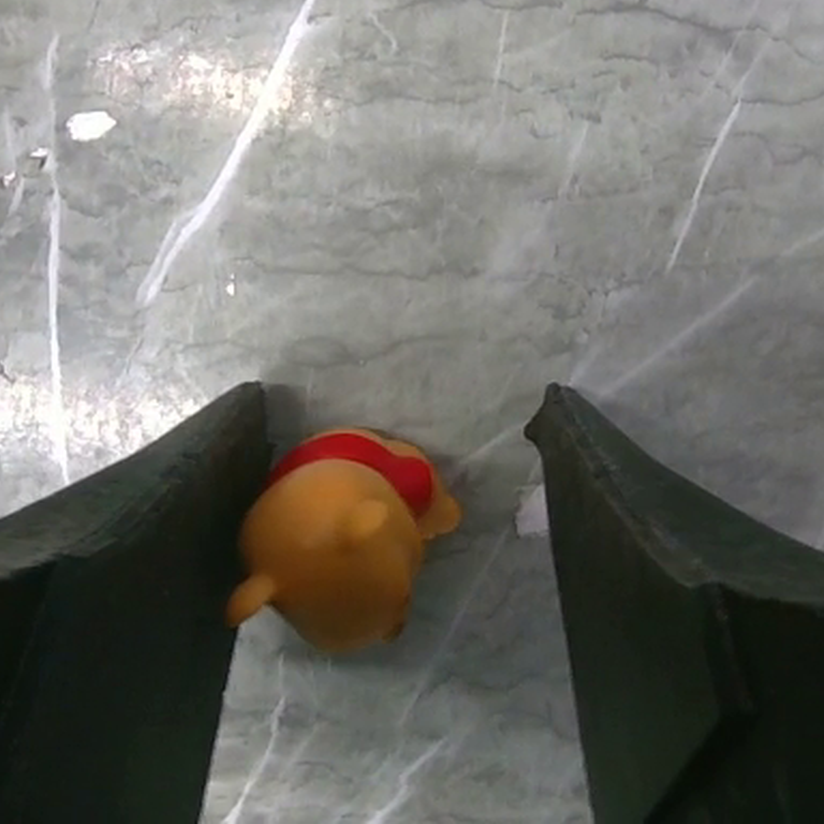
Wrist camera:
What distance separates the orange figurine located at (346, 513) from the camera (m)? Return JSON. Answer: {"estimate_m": 0.115}
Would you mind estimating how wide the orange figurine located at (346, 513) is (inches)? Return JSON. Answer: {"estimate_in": 0.9}
